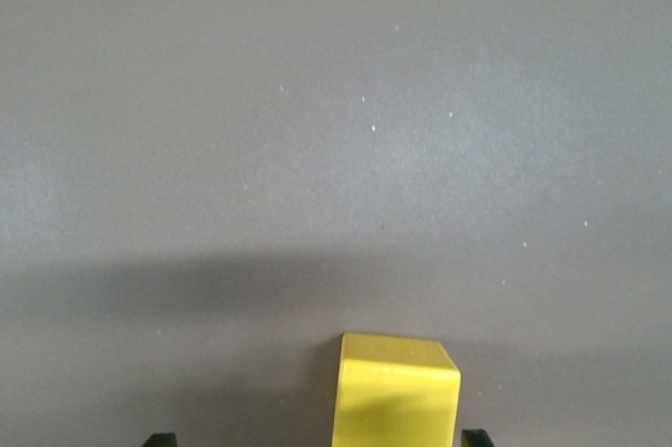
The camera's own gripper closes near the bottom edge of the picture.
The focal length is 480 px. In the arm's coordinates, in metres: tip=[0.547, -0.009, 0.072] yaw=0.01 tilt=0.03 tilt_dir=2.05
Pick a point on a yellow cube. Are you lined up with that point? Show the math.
Yellow cube: pixel (396, 402)
Where the gripper would land: (330, 375)
Error right in the picture ~ 0.029 m
Error up in the picture ~ 0.004 m
Picture right, in the arm's axes = (cos(yaw), sin(yaw)) = (cos(0.01), sin(0.01)) = (1.000, 0.010)
Picture up, in the arm's axes = (-sin(yaw), cos(yaw)) = (-0.010, 1.000)
Move = error right * picture right + error up * picture up = 0.029 * (1.000, 0.010) + 0.004 * (-0.010, 1.000) = (0.029, 0.004) m
Goal = tip + move = (0.547, -0.009) + (0.029, 0.004) = (0.576, -0.005) m
Distance to move = sqrt(0.029**2 + 0.004**2) = 0.029 m
Lined up (within 0.02 m)? 0.029 >= 0.02, so no
